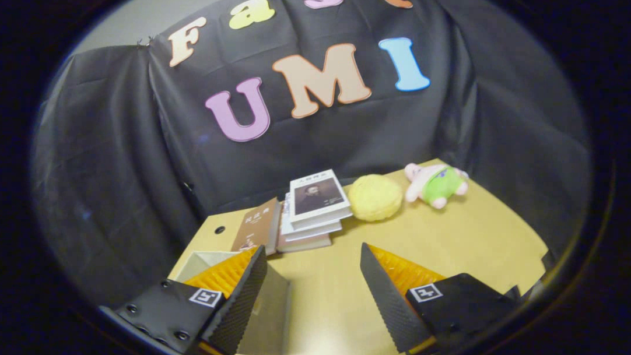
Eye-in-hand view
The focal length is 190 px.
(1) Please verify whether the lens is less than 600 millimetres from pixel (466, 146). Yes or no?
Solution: no
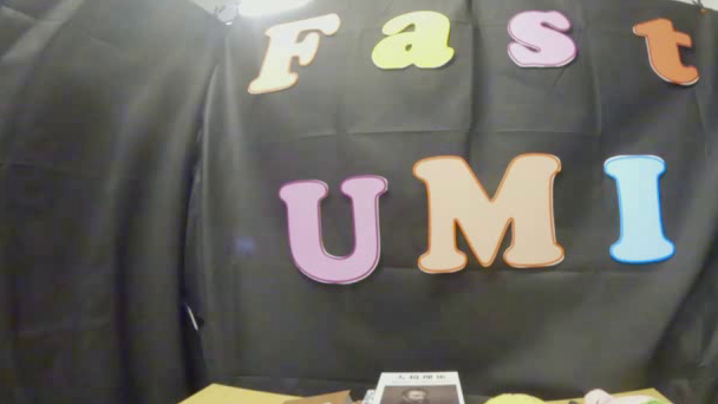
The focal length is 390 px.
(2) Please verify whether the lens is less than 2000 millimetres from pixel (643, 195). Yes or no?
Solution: yes
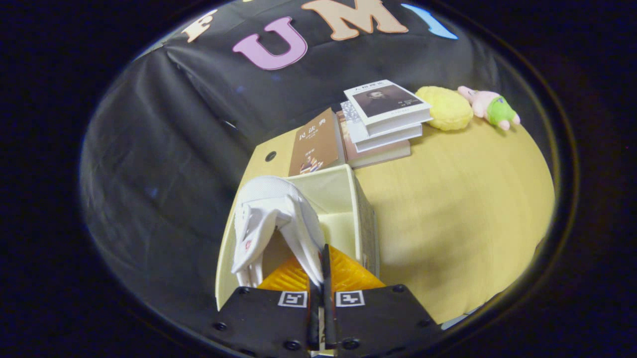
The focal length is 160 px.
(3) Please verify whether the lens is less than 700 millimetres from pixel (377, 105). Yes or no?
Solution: yes
